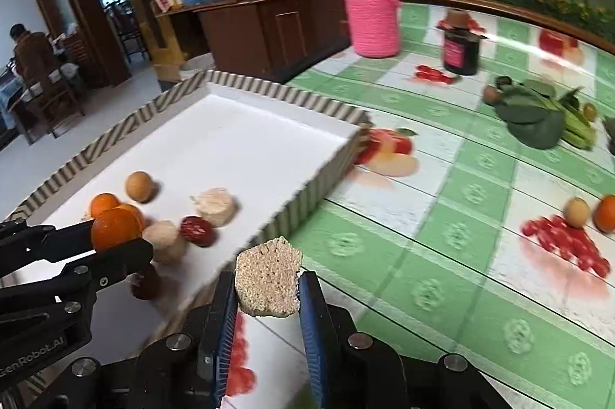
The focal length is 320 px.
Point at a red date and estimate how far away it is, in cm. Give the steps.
Pixel: (195, 230)
Opposite edges: (180, 222), (215, 239)
Apparent size = √((215 − 180)² + (239 − 222)²) = 39 px
Actual size ≈ 2.8 cm
Depth = focal length × actual size ÷ apparent size = 320 × 2.8 ÷ 39 = 23.0 cm
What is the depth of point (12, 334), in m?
0.083
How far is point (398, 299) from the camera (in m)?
0.172
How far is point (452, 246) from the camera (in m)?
0.186
